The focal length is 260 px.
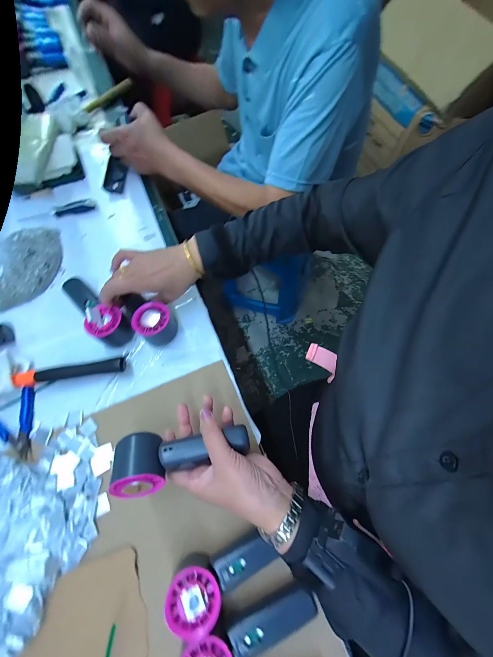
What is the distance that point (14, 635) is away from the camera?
11.33 inches

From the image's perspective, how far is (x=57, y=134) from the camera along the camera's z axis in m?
0.615

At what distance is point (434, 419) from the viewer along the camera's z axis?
18.5 centimetres

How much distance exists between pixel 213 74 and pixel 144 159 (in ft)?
1.281

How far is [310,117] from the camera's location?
0.436m

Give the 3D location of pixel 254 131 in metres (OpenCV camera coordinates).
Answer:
(0.018, -0.463, 0.615)

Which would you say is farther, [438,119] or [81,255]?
[438,119]

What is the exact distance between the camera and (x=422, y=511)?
0.601ft

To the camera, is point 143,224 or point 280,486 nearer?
point 280,486

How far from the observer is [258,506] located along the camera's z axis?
0.867ft

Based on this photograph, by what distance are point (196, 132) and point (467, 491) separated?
1640 millimetres

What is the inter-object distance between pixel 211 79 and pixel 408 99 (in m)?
0.891

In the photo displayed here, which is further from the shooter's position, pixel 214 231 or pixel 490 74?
pixel 490 74

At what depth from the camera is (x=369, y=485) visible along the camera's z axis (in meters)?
0.220

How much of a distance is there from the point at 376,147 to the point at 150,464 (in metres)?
1.515

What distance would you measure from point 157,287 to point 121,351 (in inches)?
4.95

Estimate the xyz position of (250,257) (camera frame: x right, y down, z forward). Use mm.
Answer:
(6, -108, 398)

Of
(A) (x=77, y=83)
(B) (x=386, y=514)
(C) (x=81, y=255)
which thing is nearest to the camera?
(B) (x=386, y=514)

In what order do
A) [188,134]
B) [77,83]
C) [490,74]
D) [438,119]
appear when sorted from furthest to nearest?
[188,134], [438,119], [490,74], [77,83]

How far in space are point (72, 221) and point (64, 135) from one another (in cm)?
25.8

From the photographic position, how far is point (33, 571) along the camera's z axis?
307 millimetres

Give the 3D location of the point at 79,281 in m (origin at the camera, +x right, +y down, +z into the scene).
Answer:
(-0.297, -0.084, 0.465)

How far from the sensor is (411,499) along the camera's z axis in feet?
0.627
